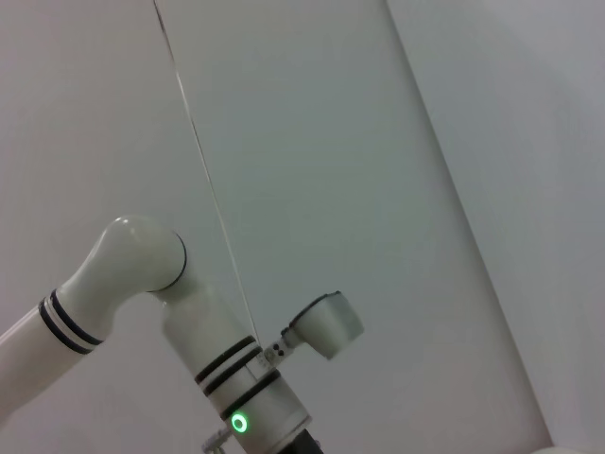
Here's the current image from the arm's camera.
How much farther the surface at (x=219, y=86) is than the surface at (x=525, y=25) from the camera: 219 mm.
In this image, the depth of the surface at (x=490, y=331) is roughly 985 mm.
The surface at (x=481, y=428) is at a depth of 946 mm.
Judging by eye, the surface at (x=408, y=96) is 1029 mm from the camera.
From the surface at (x=490, y=331) to the surface at (x=274, y=24) it is 643 mm.
